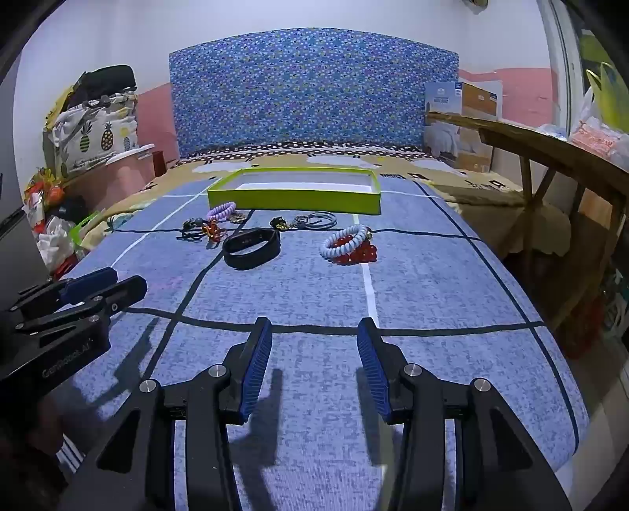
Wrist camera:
How wide must the gripper open to fit around the black wristband? 0.062 m
Tell me the distance from the viewpoint to the black wristband. 0.265 m
Which one is closer up, the shallow lime-green box or the blue patterned headboard? the shallow lime-green box
Let me check the distance from the black wristband at pixel [239, 242] to the shallow lime-green box at pixel [335, 181]. 0.282 m
